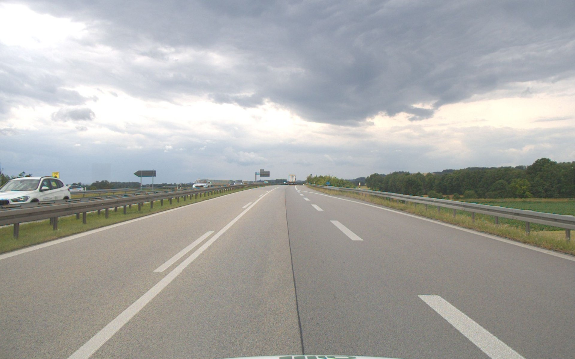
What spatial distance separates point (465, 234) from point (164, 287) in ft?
32.5

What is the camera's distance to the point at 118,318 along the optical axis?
210 inches

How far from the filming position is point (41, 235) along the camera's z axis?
11897 millimetres

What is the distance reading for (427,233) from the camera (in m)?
14.1

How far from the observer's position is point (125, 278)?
7.42 meters

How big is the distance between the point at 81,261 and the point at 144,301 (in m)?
3.39

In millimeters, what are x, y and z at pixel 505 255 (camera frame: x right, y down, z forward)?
(4373, 1555, 9936)

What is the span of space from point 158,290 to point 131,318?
4.54ft

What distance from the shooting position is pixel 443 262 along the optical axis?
9.01 m

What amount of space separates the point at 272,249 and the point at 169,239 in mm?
2884

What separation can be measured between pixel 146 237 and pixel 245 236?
8.29ft

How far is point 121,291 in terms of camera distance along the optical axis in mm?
6494

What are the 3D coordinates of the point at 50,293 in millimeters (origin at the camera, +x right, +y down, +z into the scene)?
(-3206, 1471, 6406)

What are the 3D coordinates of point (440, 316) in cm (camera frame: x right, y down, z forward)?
(169, 152, 551)

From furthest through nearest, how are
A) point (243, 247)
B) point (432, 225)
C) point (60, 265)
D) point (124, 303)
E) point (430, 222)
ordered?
1. point (430, 222)
2. point (432, 225)
3. point (243, 247)
4. point (60, 265)
5. point (124, 303)

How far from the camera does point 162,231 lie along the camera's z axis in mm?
13875

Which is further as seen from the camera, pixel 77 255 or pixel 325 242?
pixel 325 242

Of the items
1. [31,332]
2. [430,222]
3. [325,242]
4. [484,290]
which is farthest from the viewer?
[430,222]

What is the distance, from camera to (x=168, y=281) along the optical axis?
283 inches

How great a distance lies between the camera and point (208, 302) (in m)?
5.96

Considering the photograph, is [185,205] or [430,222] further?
[185,205]

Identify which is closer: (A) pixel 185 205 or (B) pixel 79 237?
(B) pixel 79 237

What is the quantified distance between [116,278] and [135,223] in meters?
9.05
